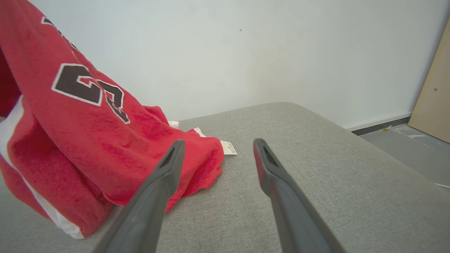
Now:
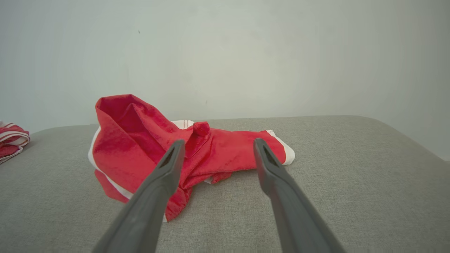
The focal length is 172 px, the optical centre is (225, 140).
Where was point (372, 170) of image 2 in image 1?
[278, 145]
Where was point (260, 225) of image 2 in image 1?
[180, 216]
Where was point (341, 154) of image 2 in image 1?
[255, 137]
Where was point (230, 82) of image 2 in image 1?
[158, 88]
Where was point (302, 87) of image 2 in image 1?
[228, 84]
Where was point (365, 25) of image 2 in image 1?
[268, 23]
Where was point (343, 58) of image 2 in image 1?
[256, 54]
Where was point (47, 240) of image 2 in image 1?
out of view
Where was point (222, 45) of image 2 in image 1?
[142, 52]
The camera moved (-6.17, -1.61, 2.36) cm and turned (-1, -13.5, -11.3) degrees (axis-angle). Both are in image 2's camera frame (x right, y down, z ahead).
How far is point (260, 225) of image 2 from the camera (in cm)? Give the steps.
In image 1: (180, 216)
Lens distortion: small
With the camera's turn undone = (180, 216) rotated by (1, 13.5, 11.3) degrees = (209, 204)
Shift in x = 209 − 260 = -51 px
Pixels from centre = 209 − 225 = -16 px
Depth = (focal length × move right − pixels from centre × move ahead) ÷ shift = (172 × (-6.17) − (-16) × 2.36) ÷ (-51) = (-1061.24 − (-37.76)) ÷ (-51) = -1023.48 ÷ (-51) = 20.1 cm
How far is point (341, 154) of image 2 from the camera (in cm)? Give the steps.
In image 1: (255, 137)
Lens distortion: small
With the camera's turn undone = (255, 137) rotated by (1, 13.5, 11.3) degrees = (299, 144)
Shift in x = 299 − 341 = -42 px
Pixels from centre = 299 − 225 = 74 px
Depth = (focal length × move right − pixels from centre × move ahead) ÷ shift = (172 × (-6.17) − 74 × 2.36) ÷ (-42) = (-1061.24 − 174.64) ÷ (-42) = -1235.88 ÷ (-42) = 29.4 cm
